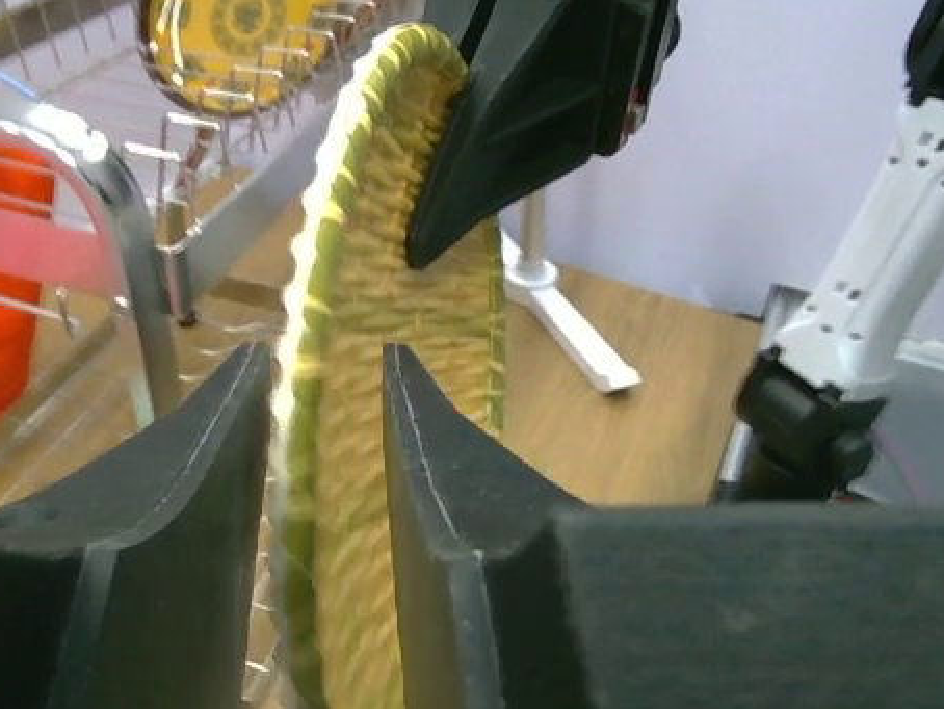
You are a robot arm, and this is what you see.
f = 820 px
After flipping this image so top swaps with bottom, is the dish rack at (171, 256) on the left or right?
Left.
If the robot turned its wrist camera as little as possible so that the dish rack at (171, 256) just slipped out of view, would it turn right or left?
Right.
